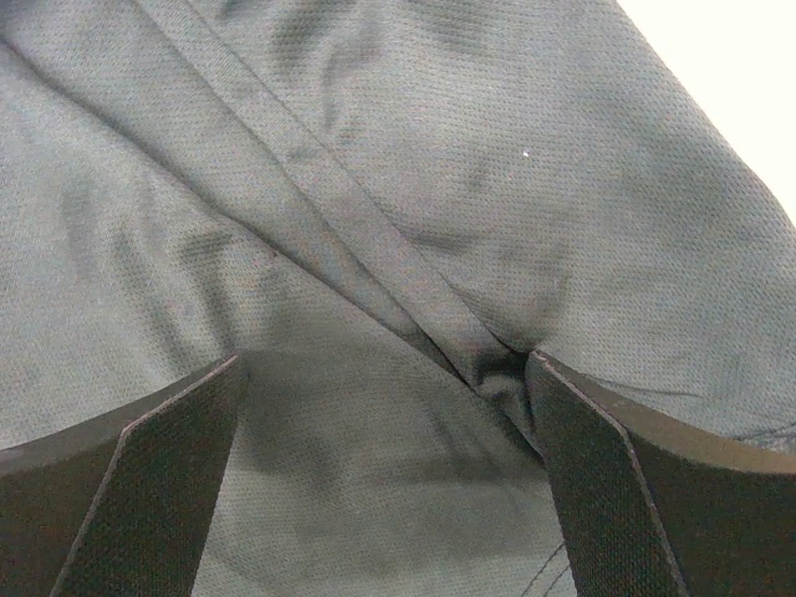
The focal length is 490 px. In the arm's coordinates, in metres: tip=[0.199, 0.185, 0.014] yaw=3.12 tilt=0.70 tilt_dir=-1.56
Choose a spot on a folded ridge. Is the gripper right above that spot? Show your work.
Folded ridge: pixel (374, 266)
Spot straight below the gripper: (381, 365)
Gap right in the picture ≈ -0.002 m
Gap up in the picture ≈ 0.030 m
Picture right, in the arm's axes = (cos(yaw), sin(yaw)) = (cos(3.12), sin(3.12)) = (-1.000, 0.022)
Picture up, in the arm's axes = (-sin(yaw), cos(yaw)) = (-0.022, -1.000)
Move = gap right × picture right + gap up × picture up = -0.002 × (-1.000, 0.022) + 0.030 × (-0.022, -1.000) = (0.001, -0.030) m
Target = tip + move = (0.199, 0.185) + (0.001, -0.030) = (0.200, 0.155) m
Length of the move = √(0.001² + (-0.030)²) = 0.030 m
Lined up (within 0.02 m)? 0.030 ≥ 0.02, so no
